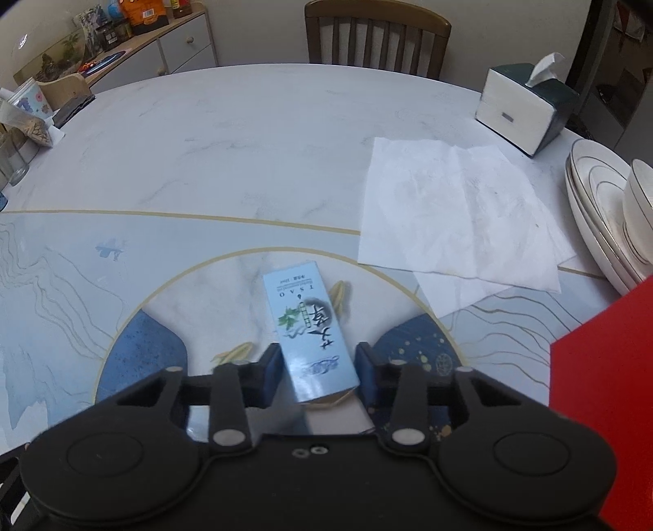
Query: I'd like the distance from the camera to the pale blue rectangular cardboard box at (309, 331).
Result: Roughly 145 mm from the viewpoint.
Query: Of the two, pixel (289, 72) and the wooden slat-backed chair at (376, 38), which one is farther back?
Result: The wooden slat-backed chair at (376, 38) is more distant.
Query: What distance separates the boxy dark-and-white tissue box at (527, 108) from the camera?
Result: Maybe 225 mm.
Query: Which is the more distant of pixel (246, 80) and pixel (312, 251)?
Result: I'd go with pixel (246, 80).
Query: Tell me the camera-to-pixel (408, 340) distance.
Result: 175 mm.
